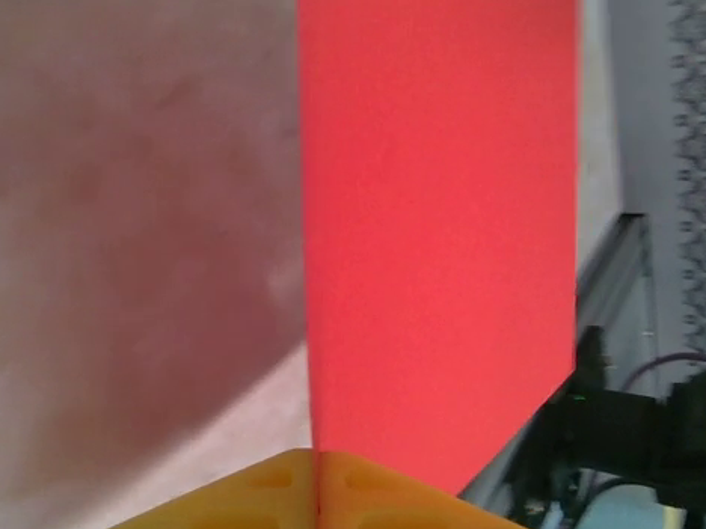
Using depth, how far is the spot at (572, 424) from the spot at (104, 21)?
About 41.0 cm.

Checking: how far is the spot at (186, 9) from my camera right now?
About 18.5 cm.

depth from camera for the spot at (104, 21)
About 16.3 cm.

